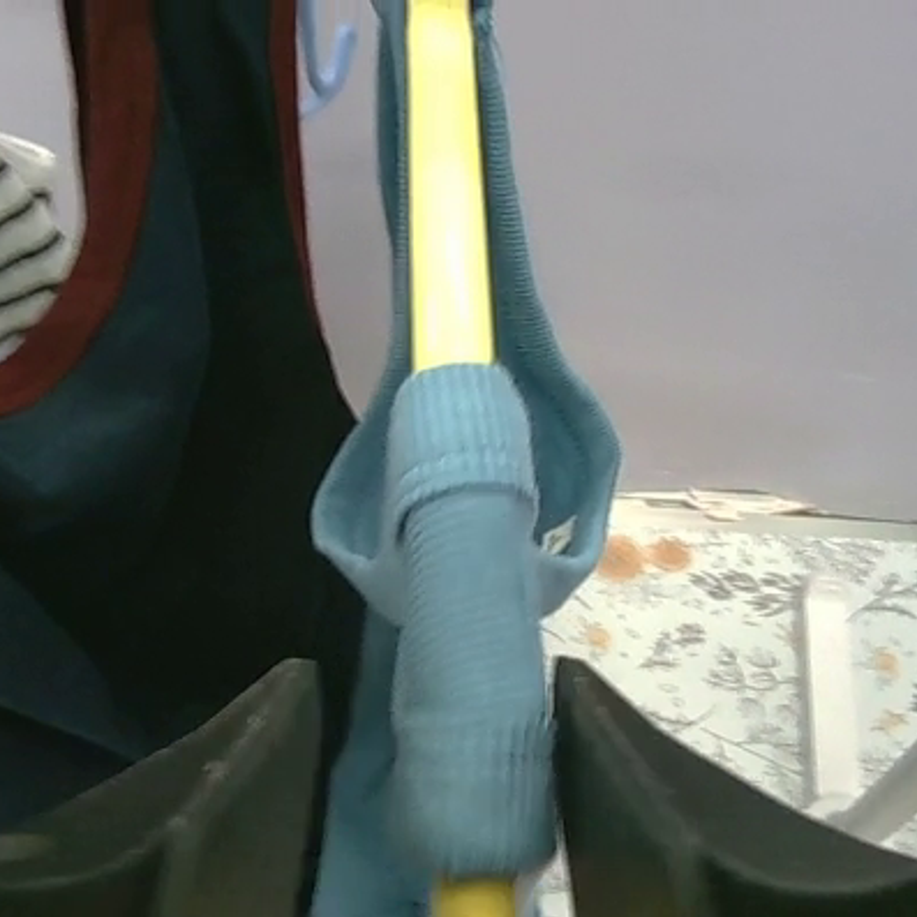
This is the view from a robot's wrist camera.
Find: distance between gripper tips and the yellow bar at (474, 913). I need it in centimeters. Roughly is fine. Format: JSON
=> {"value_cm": 4}
